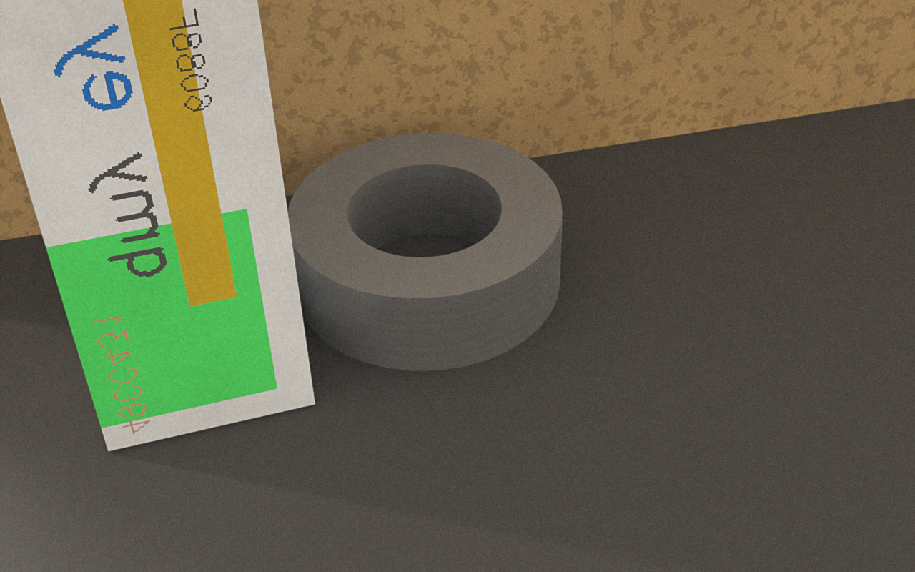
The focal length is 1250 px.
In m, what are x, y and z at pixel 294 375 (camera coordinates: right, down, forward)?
(-0.031, 0.017, 0.235)

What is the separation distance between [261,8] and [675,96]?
10.3cm

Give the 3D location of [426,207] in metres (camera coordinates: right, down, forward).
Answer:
(-0.007, -0.017, 0.278)

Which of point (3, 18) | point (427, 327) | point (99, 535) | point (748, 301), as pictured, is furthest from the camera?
point (748, 301)

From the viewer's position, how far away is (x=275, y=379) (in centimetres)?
23.4

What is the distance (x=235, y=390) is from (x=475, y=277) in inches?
1.98

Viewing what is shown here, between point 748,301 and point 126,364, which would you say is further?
point 748,301

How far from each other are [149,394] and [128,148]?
0.173 ft

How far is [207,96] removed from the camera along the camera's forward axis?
0.194 meters

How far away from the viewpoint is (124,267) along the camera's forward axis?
0.209 meters

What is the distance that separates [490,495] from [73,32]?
0.105 m

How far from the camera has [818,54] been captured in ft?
1.000

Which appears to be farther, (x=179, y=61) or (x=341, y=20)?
(x=341, y=20)

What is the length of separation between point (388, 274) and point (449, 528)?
0.171ft

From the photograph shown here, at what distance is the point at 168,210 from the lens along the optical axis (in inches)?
8.05

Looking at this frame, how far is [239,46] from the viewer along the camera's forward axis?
0.623 ft

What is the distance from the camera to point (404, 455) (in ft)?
0.760

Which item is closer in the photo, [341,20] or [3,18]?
[3,18]

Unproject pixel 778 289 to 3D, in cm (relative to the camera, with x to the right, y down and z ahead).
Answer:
(6.8, 0.1, 26.5)

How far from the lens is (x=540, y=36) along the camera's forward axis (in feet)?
0.931

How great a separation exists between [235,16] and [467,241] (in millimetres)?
104

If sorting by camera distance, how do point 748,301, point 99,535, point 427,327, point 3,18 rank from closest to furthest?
1. point 3,18
2. point 99,535
3. point 427,327
4. point 748,301

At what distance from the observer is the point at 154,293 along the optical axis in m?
0.214
